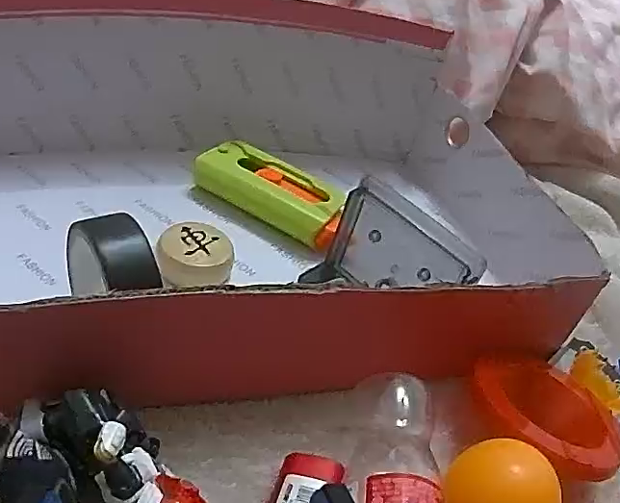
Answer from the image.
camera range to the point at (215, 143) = 318 mm
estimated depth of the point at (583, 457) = 180 mm
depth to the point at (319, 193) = 275 mm
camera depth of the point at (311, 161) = 338 mm
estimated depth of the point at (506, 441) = 168 mm
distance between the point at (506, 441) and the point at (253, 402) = 85 mm
